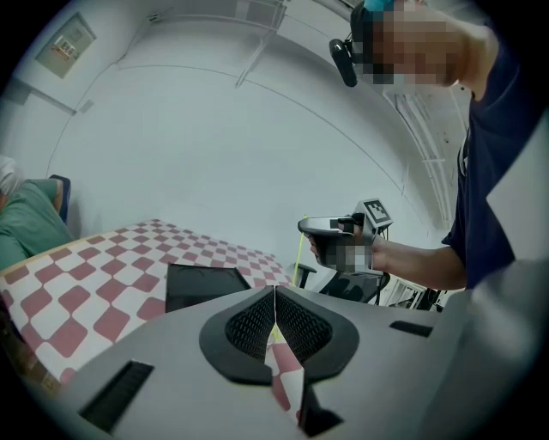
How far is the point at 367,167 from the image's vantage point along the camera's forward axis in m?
1.250

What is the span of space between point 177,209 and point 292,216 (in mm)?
907

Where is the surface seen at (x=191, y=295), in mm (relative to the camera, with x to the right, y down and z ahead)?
(-208, 188, 266)

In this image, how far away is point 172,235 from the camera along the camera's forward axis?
0.684m

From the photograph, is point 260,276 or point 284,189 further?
point 284,189

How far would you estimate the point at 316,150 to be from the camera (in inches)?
41.56

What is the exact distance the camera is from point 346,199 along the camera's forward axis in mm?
1212

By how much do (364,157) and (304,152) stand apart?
31.21 inches

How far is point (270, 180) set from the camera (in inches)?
38.83

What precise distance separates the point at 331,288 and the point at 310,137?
4.684 feet

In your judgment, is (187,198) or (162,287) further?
(187,198)

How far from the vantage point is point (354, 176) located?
3.962 ft

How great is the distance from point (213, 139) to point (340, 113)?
1321 millimetres

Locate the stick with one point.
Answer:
(298,256)

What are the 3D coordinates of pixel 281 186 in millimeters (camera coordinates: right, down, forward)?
(58, -268, 1017)

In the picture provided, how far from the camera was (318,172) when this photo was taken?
1088 mm

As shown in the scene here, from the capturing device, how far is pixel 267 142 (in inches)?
36.94

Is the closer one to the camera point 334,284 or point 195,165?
point 195,165
